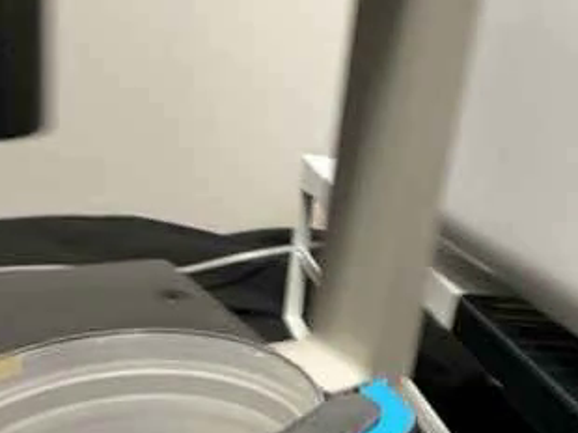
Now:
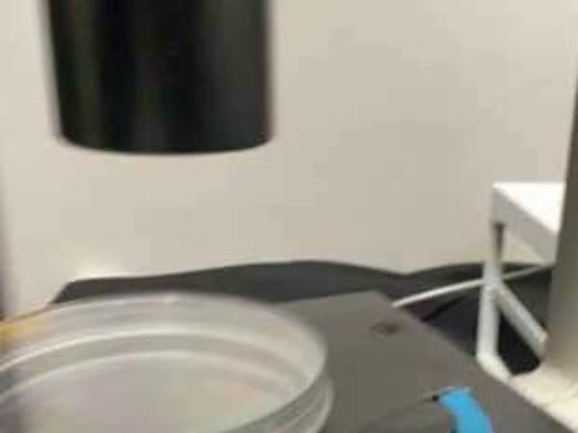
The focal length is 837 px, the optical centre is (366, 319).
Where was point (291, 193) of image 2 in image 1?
[104, 150]
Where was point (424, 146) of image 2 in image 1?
[240, 114]
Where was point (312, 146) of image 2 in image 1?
[126, 104]
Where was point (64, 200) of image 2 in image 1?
out of view
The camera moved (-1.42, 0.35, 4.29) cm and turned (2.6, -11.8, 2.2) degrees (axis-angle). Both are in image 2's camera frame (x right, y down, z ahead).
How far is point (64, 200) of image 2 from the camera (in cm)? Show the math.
Same point in image 1: out of view, so can't triangulate
Depth by eye: about 80.3 cm
